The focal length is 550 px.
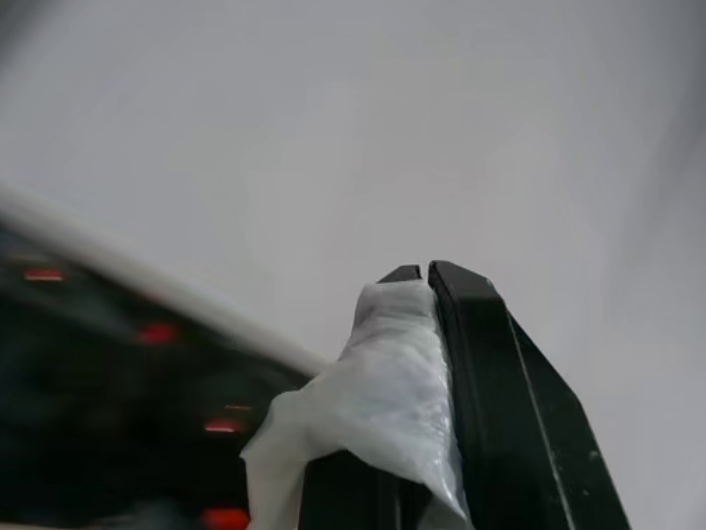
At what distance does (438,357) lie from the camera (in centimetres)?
6.9

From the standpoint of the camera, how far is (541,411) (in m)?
0.063

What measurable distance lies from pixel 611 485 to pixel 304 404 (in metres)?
0.036

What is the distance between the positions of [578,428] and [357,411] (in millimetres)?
25

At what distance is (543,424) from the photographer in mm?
61

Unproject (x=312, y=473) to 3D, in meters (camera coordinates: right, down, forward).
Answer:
(-0.005, 0.024, 0.064)

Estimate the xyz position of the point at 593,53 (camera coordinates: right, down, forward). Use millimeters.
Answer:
(371, -326, 822)

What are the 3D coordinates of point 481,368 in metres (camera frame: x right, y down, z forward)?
(0.015, 0.012, 0.066)

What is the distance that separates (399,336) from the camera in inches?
2.83

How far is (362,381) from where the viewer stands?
0.067m

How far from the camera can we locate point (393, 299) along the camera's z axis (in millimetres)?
80

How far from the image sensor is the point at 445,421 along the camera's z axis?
64 millimetres

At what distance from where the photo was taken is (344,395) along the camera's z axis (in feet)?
0.218

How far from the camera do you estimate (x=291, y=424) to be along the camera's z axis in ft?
0.223

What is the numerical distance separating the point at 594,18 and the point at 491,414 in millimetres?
922

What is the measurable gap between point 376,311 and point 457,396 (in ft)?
0.060

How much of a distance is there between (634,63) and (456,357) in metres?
0.953
